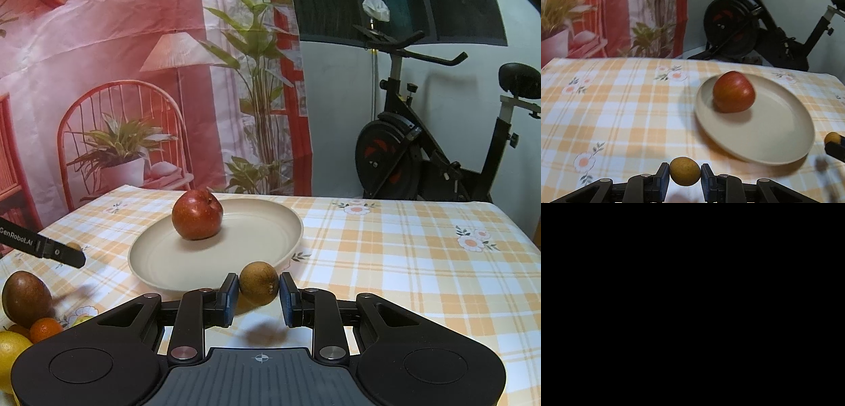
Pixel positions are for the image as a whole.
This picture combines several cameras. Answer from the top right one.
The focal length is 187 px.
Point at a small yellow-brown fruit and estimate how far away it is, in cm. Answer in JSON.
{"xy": [684, 171], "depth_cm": 14.2}
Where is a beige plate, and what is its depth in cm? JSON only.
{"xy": [782, 144], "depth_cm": 24.6}
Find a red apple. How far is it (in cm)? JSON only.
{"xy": [734, 92], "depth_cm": 24.8}
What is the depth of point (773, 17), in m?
1.141
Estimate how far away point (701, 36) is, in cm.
149.8
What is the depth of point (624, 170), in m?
0.211
